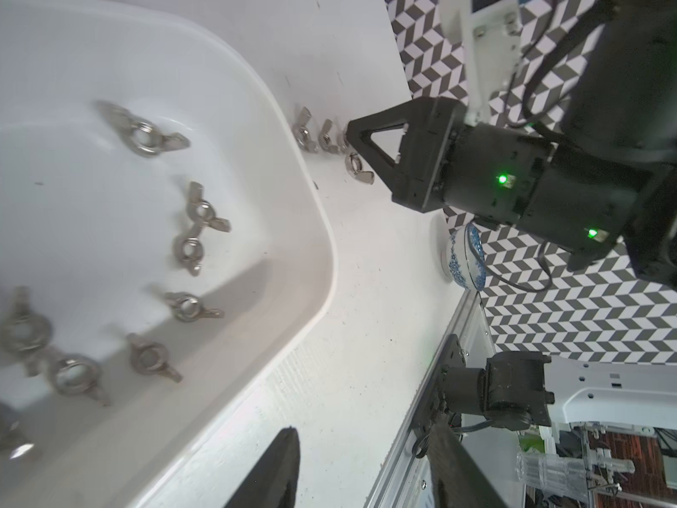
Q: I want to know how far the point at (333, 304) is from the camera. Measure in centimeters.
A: 28.1 cm
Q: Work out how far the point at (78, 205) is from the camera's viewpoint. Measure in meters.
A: 0.146 m
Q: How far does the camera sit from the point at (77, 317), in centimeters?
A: 13.8 cm
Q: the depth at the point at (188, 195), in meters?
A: 0.185 m
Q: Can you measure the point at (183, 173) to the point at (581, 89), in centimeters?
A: 23.1 cm
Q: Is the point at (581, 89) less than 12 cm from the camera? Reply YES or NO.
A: NO
